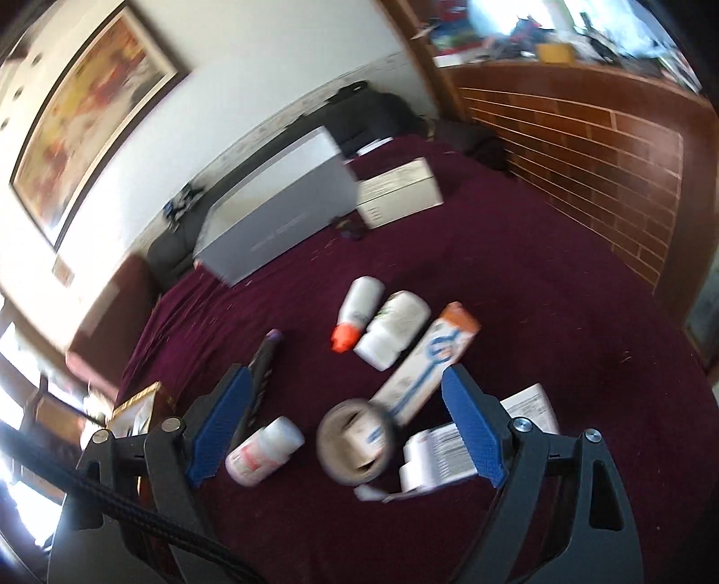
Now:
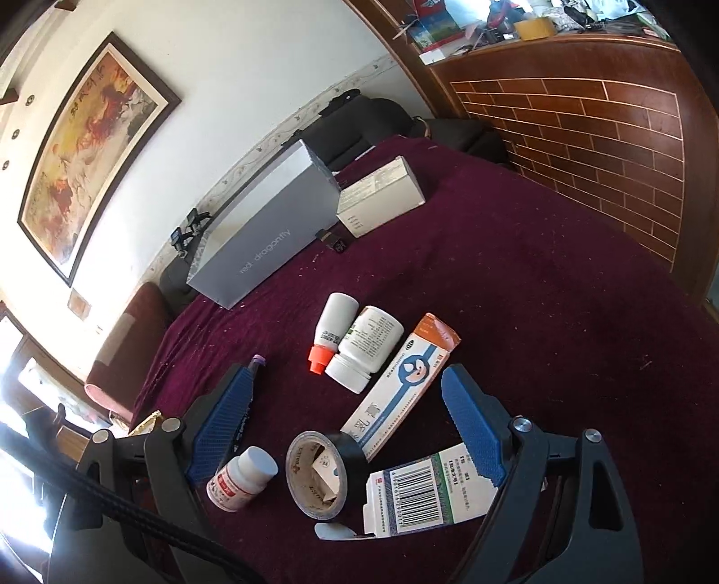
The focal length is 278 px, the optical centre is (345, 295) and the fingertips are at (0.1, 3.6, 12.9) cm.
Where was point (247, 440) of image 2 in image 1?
[266, 414]
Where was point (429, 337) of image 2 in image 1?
[454, 322]
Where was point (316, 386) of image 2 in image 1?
[340, 361]
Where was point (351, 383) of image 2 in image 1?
[382, 358]
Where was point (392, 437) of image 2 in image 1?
[425, 406]
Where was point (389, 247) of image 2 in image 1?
[408, 241]
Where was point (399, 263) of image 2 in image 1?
[419, 256]
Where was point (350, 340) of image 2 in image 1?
[386, 320]
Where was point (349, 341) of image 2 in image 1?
[385, 320]
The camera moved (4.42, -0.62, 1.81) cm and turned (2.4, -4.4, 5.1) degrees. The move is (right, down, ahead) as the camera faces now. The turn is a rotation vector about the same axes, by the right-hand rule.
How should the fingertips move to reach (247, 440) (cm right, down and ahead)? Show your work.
In image 1: (266, 414)
Lens distortion: too large to triangulate
Depth ≈ 23.0 cm
Right of the camera ≈ -9.5 cm
Down from the camera ≈ 14.0 cm
From the fingertips = (right, down, depth) − fingertips = (-9.5, 14.0, 23.0) − (0.1, 3.6, 12.9) = (-9.6, 10.4, 10.1) cm
Between the fingers? no
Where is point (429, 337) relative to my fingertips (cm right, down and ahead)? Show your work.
In image 1: (454, 322)
Lens distortion: too large to triangulate
Depth ≈ 16.2 cm
Right of the camera ≈ 5.1 cm
Down from the camera ≈ 2.5 cm
From the fingertips = (right, down, depth) − fingertips = (5.1, 2.5, 16.2) − (0.1, 3.6, 12.9) = (5.0, -1.1, 3.3) cm
Between the fingers? no
